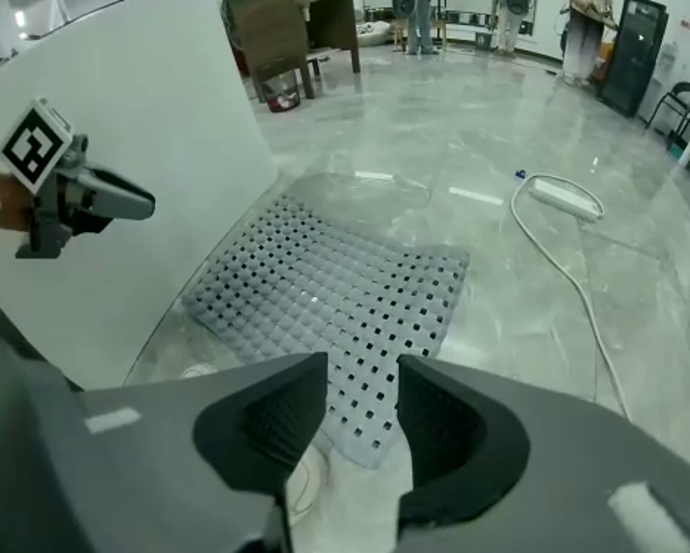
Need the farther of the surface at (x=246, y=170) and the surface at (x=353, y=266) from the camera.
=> the surface at (x=246, y=170)
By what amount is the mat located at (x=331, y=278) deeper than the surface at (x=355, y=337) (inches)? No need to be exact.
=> around 3 in
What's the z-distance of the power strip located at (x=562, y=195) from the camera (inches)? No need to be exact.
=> around 15 in
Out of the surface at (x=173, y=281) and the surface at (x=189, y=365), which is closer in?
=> the surface at (x=189, y=365)
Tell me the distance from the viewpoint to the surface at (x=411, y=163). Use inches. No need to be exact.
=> around 23 in
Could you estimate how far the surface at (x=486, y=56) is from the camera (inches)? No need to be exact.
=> around 64 in
